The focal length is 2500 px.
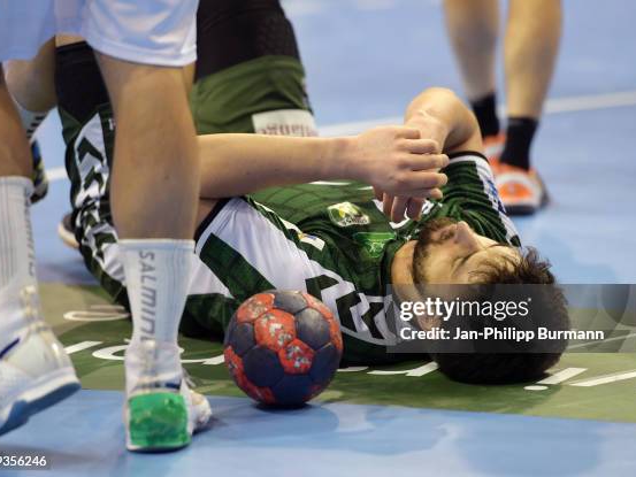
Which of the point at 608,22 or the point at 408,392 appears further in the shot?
the point at 608,22

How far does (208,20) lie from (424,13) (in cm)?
1197

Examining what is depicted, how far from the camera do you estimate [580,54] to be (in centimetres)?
1736

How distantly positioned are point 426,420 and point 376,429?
0.52 feet

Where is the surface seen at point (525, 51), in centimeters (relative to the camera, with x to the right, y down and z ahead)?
(85, -77, 1026)

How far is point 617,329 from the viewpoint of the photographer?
22.1 feet

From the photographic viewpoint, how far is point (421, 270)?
5.90m

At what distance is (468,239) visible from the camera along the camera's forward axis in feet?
19.2

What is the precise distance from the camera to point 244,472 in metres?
4.55

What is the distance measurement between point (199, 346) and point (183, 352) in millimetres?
138

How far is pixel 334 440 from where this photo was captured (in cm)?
493

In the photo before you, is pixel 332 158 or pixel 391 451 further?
pixel 332 158

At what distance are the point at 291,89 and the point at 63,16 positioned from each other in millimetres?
4157

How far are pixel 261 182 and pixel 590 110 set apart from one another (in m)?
8.17

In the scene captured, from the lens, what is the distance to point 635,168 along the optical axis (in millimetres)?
11341

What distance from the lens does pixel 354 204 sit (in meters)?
6.70

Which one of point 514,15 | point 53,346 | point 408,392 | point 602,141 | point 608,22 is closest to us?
point 53,346

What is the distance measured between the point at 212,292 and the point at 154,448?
1.52 meters

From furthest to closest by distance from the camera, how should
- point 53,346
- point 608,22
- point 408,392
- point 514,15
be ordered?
1. point 608,22
2. point 514,15
3. point 408,392
4. point 53,346

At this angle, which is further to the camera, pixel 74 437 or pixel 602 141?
pixel 602 141

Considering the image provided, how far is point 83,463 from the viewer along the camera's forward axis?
4.68 metres

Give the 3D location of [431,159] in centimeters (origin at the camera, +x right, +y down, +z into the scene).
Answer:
(26, -18, 570)

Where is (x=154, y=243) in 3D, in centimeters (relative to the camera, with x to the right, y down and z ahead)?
(-29, 1, 445)
